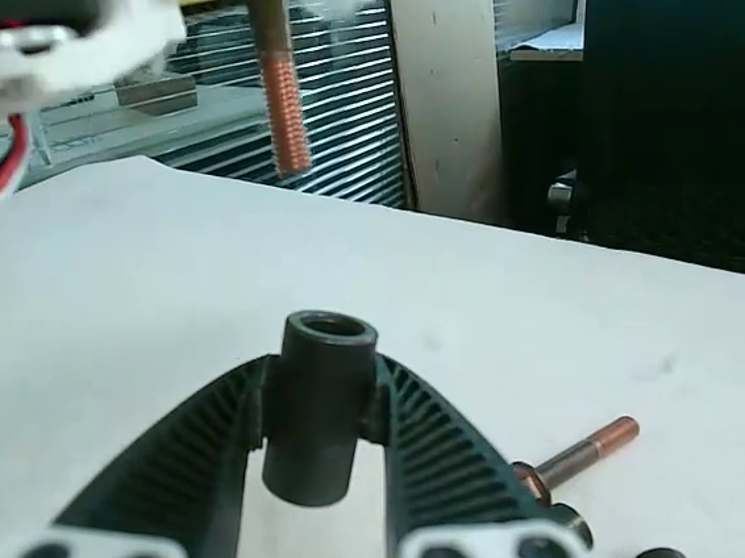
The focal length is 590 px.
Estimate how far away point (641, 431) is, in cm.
26.5
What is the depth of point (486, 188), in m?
1.58
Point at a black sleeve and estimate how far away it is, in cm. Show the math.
Position in the image: (317, 453)
Endpoints: (289, 502), (342, 315)
Span in pixels = sqrt((342 - 289)^2 + (502 - 315)^2) = 194 px
True span: about 4.0 cm
Distance from the camera = focal length * true span / span in pixels = 590 * 4.0 / 194 = 12.2 cm
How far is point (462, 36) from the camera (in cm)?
131.7
